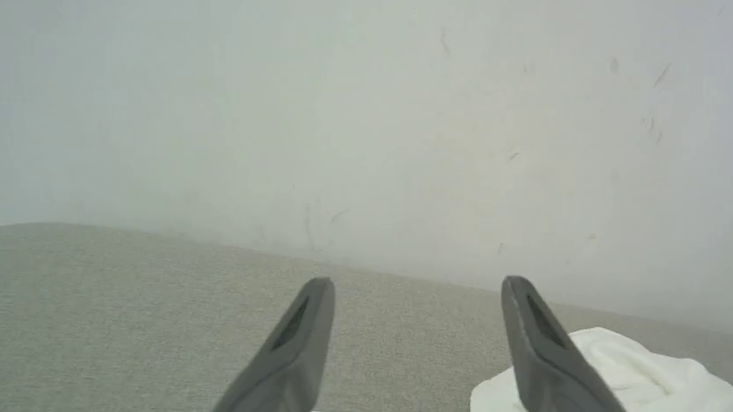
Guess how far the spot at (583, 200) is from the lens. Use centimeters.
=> approx. 56.1 cm
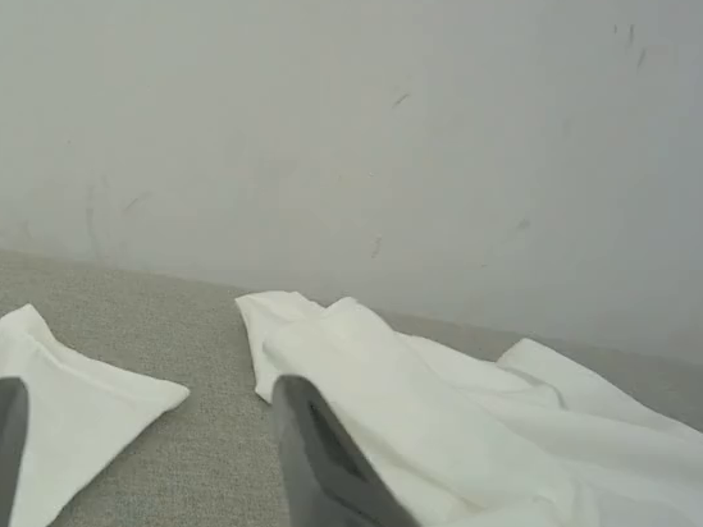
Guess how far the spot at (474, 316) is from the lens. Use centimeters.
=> approx. 69.7 cm
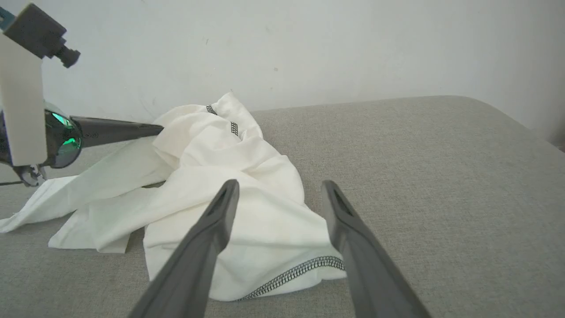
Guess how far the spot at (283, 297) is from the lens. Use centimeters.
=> approx. 18.5 cm
